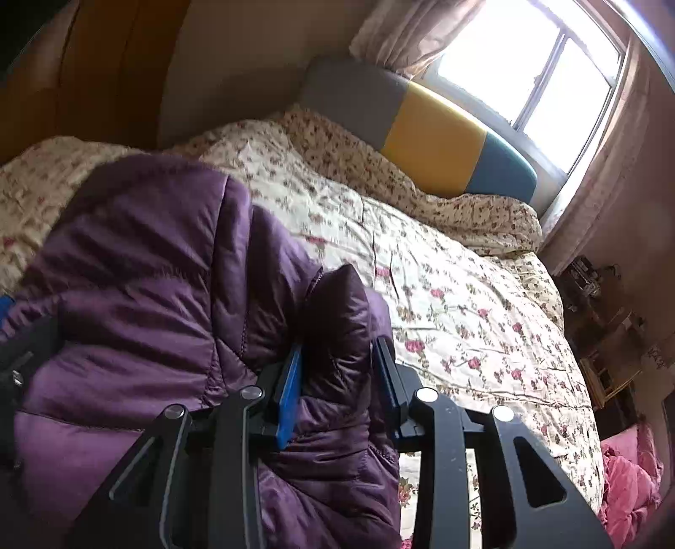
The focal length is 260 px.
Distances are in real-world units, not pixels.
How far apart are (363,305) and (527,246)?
3.757 feet

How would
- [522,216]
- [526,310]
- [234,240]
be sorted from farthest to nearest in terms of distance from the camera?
[522,216] → [526,310] → [234,240]

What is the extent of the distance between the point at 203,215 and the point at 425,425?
5.04 inches

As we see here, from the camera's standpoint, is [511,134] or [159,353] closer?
[159,353]

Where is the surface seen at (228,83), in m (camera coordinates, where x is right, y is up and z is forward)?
(-0.542, 1.015, 0.943)

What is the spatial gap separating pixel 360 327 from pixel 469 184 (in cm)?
101.6

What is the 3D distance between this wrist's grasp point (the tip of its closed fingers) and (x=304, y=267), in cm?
4.8

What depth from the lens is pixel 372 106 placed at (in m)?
0.766

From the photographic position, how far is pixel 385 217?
577 mm

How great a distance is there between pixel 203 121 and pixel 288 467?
154.7 cm

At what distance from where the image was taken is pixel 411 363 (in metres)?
0.255

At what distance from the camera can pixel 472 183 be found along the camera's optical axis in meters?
0.882

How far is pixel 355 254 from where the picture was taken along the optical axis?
346 millimetres

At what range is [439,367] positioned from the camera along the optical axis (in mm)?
266

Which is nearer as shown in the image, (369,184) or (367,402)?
(367,402)

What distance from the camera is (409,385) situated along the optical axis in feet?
0.267

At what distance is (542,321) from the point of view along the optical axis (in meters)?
0.474

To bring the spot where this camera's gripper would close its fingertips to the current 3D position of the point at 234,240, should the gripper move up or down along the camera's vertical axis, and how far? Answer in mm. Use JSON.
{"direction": "up", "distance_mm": 57}

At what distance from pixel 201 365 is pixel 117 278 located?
0.184 ft

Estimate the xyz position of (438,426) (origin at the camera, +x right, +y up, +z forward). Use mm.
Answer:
(28, -38, 58)

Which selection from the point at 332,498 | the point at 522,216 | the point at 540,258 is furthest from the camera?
the point at 540,258

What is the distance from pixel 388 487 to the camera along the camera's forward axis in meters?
0.088

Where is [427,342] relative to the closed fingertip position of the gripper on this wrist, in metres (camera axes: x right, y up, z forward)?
(0.108, -0.032, 0.160)

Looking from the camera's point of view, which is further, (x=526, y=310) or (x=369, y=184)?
(x=369, y=184)

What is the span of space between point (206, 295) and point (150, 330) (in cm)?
3.0

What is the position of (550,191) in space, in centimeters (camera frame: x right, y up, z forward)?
(123.2, 53.3, 104.1)

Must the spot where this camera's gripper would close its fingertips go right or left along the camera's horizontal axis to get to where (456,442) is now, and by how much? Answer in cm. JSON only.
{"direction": "right", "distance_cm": 2.9}
